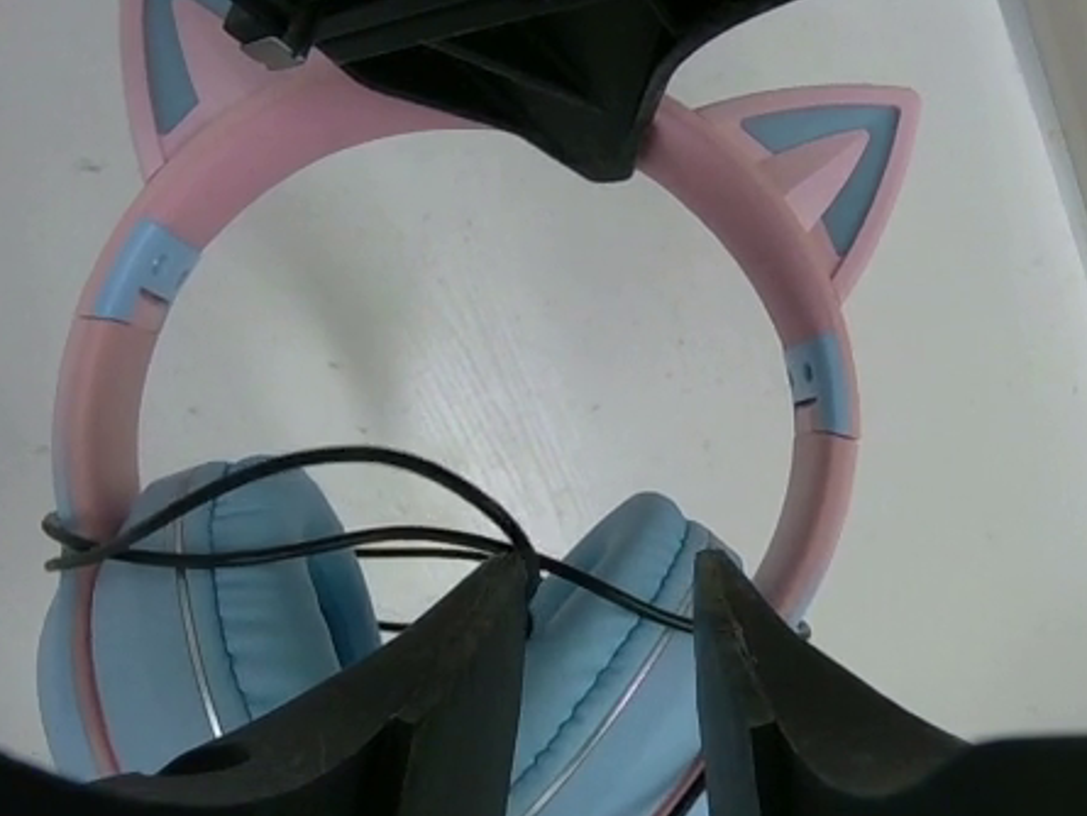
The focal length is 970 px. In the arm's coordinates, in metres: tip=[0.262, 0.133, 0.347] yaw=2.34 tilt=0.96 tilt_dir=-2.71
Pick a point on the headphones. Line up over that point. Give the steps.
Headphones: at (162, 660)
Where the gripper would land: (332, 497)
Gap right in the image ~ -0.064 m
Gap up in the image ~ -0.019 m
Image right, in the arm's axes = (cos(yaw), sin(yaw)) = (cos(2.34), sin(2.34)) = (-0.696, 0.718)
Image up, in the arm's axes = (-sin(yaw), cos(yaw)) = (-0.718, -0.696)
Move = gap right * image right + gap up * image up = -0.064 * (-0.696, 0.718) + (-0.019) * (-0.718, -0.696) = (0.058, -0.033) m
New position = tip + move = (0.262, 0.133) + (0.058, -0.033) = (0.320, 0.100) m
Distance to move = sqrt(0.058**2 + (-0.033)**2) = 0.067 m
Lined up already (within 0.02 m)? 0.067 >= 0.02, so no
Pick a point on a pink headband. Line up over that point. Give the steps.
Pink headband: at (792, 174)
Where the gripper would land: (332, 497)
Gap right in the image ~ 0.062 m
Gap up in the image ~ 0.080 m
Image right, in the arm's axes = (cos(yaw), sin(yaw)) = (cos(2.34), sin(2.34)) = (-0.696, 0.718)
Image up, in the arm's axes = (-sin(yaw), cos(yaw)) = (-0.718, -0.696)
Move = gap right * image right + gap up * image up = 0.062 * (-0.696, 0.718) + 0.080 * (-0.718, -0.696) = (-0.101, -0.011) m
New position = tip + move = (0.262, 0.133) + (-0.101, -0.011) = (0.161, 0.122) m
Distance to move = sqrt((-0.101)**2 + (-0.011)**2) = 0.102 m
Lined up already (within 0.02 m)? 0.102 >= 0.02, so no
